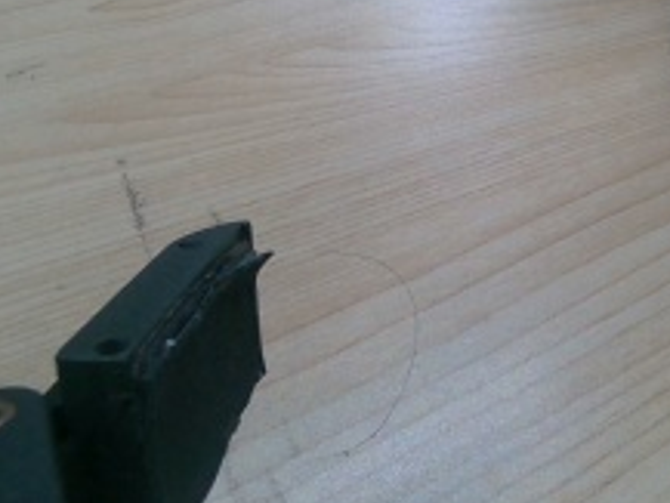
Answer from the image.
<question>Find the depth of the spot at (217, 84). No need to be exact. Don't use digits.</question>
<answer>twenty-four centimetres</answer>
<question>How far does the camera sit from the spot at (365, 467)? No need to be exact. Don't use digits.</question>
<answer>sixteen centimetres</answer>
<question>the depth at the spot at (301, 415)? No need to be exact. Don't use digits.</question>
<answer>seventeen centimetres</answer>
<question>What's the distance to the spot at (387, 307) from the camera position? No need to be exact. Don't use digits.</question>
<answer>nineteen centimetres</answer>
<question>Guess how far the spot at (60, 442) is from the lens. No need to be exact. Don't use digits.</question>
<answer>seven centimetres</answer>
